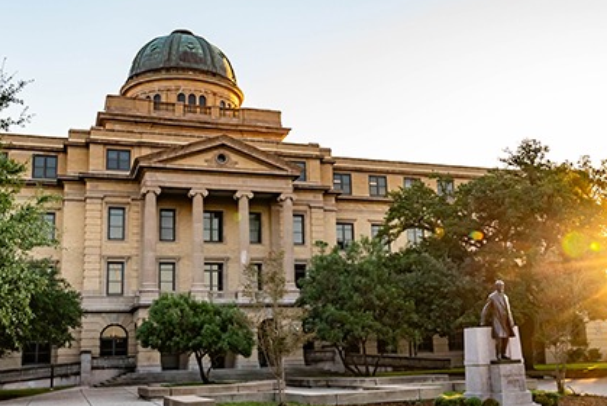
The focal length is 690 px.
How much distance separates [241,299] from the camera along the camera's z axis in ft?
160

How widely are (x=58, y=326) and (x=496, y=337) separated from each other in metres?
26.0

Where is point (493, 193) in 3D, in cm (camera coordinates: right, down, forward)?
(1038, -51, 3717)

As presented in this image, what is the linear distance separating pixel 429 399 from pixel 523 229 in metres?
18.8

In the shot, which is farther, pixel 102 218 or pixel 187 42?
pixel 187 42

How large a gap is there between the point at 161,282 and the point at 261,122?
17.5 metres

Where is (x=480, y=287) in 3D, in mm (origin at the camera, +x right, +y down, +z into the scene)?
(9457, 4535, 36388)

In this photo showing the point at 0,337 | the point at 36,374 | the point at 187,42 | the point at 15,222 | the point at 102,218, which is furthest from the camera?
the point at 187,42

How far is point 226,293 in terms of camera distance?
48.9 m

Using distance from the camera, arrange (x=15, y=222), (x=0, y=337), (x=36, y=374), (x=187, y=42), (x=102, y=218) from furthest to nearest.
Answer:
(x=187, y=42) > (x=102, y=218) > (x=36, y=374) > (x=0, y=337) > (x=15, y=222)

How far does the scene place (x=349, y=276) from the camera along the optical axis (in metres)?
37.3

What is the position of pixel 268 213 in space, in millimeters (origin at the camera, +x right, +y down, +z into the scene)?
(-2731, 863, 54775)

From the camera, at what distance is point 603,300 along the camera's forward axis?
3479 cm

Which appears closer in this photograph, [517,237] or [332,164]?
[517,237]

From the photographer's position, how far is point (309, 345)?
5223cm

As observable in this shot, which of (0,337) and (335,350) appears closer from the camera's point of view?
(0,337)

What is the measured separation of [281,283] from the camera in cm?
2250

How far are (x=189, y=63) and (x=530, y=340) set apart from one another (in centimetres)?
4110

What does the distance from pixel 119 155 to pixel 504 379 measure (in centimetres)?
4235

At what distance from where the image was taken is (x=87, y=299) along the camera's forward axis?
49.1 meters

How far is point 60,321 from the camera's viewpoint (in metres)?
36.2

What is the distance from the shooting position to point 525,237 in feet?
124

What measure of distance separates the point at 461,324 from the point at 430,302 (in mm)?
2827
